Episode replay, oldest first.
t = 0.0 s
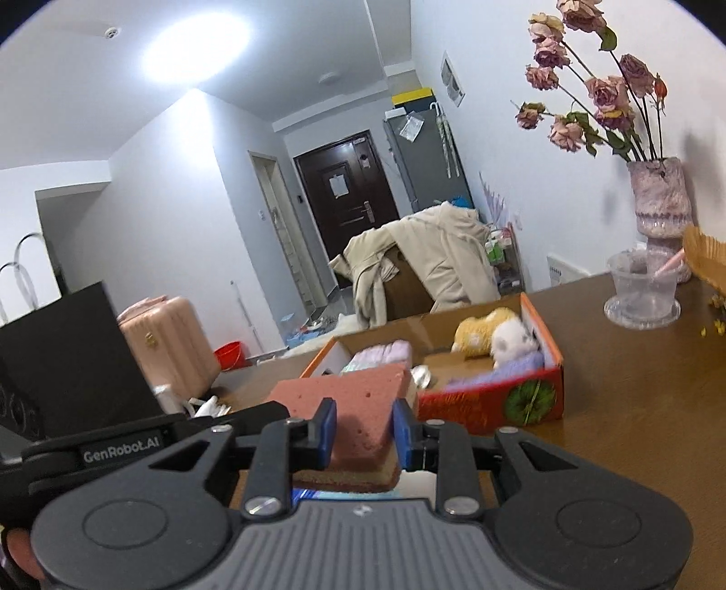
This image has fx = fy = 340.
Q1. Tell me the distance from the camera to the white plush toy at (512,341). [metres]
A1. 0.41 m

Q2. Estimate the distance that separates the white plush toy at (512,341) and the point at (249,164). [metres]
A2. 3.53 m

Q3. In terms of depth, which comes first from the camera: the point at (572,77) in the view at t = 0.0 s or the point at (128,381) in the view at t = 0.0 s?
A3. The point at (128,381) in the view at t = 0.0 s

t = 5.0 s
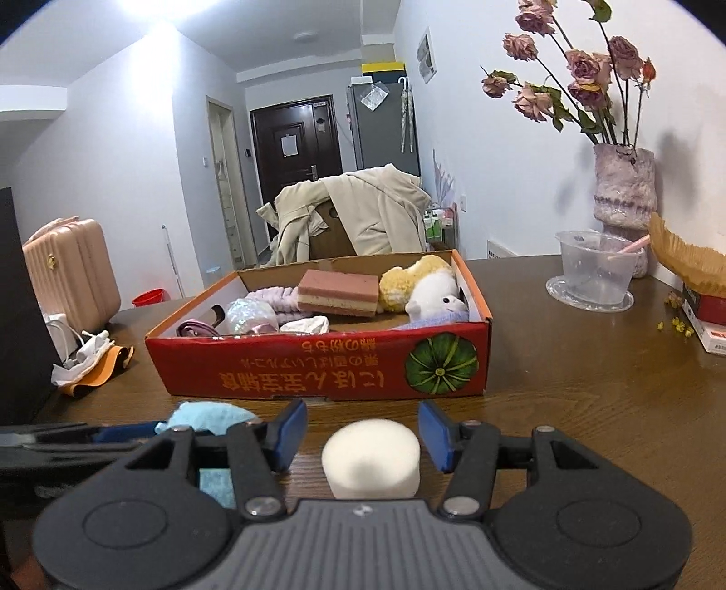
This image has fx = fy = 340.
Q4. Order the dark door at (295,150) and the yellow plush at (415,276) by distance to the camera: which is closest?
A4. The yellow plush

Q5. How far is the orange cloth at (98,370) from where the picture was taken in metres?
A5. 0.38 m

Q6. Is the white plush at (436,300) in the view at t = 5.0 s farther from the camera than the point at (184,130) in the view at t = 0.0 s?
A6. No

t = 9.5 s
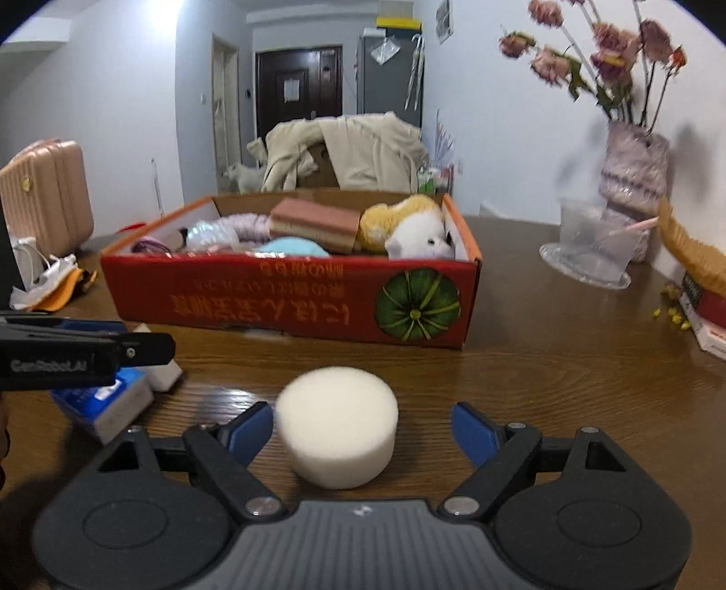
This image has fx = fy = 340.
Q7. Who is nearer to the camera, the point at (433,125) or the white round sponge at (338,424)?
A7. The white round sponge at (338,424)

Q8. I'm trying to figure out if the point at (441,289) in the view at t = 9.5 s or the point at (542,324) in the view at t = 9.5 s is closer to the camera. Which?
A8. The point at (441,289) in the view at t = 9.5 s

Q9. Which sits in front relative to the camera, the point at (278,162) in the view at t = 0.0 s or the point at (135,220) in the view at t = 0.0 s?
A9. The point at (135,220) in the view at t = 0.0 s

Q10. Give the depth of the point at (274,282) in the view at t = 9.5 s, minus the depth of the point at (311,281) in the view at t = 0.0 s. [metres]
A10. -4.03 m

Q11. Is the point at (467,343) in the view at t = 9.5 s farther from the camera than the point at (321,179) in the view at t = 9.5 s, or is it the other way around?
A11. The point at (321,179) in the view at t = 9.5 s

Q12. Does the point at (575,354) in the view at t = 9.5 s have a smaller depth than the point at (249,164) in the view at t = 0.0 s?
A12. Yes

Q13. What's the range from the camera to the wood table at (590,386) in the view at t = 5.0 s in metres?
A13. 0.26 m

